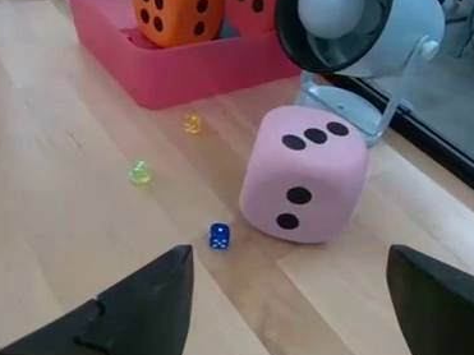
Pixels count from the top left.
> Gripper shoves the orange die at (178, 4) sideways, camera view: which way does it go, right or left?
Left
> Which way, right or left, should the view swing so the shot moves off the red die at (254, 3) and onto the orange die at (178, 4)?
Left
